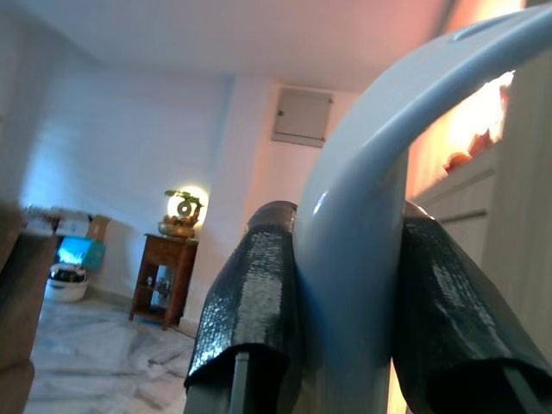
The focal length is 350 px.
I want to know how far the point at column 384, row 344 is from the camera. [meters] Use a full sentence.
The point at column 384, row 344 lies at roughly 0.070 meters from the camera.
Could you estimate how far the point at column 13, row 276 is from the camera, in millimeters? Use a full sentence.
The z-distance from the camera to the point at column 13, row 276 is 919 millimeters.
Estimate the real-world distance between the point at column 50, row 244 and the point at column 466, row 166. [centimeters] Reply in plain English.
Straight-line distance, the point at column 50, row 244 to the point at column 466, row 166: 125.1 centimeters.
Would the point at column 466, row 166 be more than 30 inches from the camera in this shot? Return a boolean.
True
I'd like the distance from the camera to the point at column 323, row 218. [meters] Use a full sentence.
The estimated depth of the point at column 323, row 218 from the camera is 0.060 meters.
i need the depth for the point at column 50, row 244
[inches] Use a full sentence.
In this image, the depth of the point at column 50, row 244 is roughly 40.5 inches.
